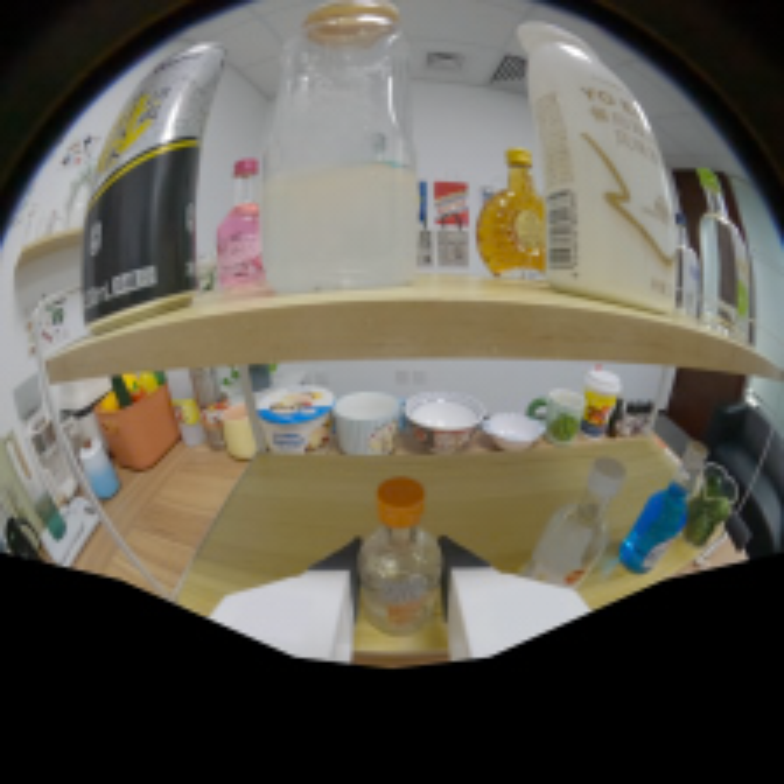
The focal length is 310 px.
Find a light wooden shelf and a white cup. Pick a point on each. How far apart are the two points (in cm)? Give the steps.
Light wooden shelf: pixel (404, 323), depth ≈ 5.1 cm
White cup: pixel (369, 421), depth ≈ 49.8 cm
Difference in the image plane ≈ 7.0 cm
Depth difference = 49.8 - 5.1 = 44.7 cm
Total distance = √(difference in the image plane² + depth difference²) = √(7.0² + 44.7²) = 45.2 cm
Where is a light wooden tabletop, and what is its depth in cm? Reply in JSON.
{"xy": [299, 509], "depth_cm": 22.6}
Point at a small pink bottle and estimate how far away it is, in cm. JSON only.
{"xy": [243, 225], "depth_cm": 15.9}
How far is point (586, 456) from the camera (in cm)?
27.2
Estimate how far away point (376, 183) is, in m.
0.06
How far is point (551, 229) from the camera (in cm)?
8.1
